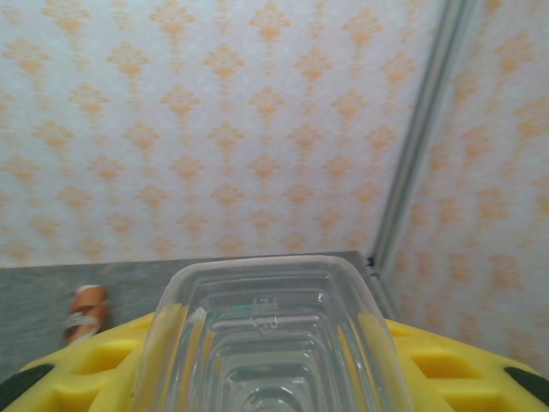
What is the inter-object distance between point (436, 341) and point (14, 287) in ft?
2.62

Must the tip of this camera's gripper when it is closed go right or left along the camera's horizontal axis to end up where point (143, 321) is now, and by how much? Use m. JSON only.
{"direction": "left", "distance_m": 0.034}

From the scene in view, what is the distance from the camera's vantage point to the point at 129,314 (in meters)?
0.61

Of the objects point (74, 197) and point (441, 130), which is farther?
point (74, 197)

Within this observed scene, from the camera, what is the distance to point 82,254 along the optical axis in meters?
0.70

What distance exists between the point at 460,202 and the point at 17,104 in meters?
0.71

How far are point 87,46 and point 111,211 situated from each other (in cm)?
29.7

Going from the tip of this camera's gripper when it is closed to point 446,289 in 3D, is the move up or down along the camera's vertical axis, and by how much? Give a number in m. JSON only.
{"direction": "down", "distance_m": 0.111}

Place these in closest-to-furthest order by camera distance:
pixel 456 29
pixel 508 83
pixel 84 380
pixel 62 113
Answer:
pixel 84 380 → pixel 508 83 → pixel 456 29 → pixel 62 113

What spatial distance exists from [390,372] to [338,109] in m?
0.56

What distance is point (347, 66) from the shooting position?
54.9 centimetres

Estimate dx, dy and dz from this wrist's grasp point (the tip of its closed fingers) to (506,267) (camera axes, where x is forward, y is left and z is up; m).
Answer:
(0.343, -0.300, -0.049)

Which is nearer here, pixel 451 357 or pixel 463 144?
pixel 451 357

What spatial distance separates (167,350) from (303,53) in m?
0.54

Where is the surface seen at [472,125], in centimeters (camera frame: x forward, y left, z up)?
(49.3, -28.8, 11.5)

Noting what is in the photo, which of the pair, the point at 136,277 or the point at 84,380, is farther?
the point at 136,277

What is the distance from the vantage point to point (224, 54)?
0.52 meters

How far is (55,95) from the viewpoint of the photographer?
52.2 centimetres

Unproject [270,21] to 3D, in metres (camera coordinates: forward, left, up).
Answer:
(0.499, 0.011, 0.273)

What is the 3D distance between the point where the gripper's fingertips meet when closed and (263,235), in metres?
0.64

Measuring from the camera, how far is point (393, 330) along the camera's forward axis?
8.1 centimetres

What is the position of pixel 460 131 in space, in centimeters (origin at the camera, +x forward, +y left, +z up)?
(51.9, -28.4, 11.1)

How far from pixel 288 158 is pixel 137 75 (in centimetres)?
28.8

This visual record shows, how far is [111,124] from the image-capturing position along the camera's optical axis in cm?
55.7

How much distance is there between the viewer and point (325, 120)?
1.959ft

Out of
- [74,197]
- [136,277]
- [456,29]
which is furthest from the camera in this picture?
[136,277]

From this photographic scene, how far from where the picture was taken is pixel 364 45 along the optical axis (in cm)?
53.4
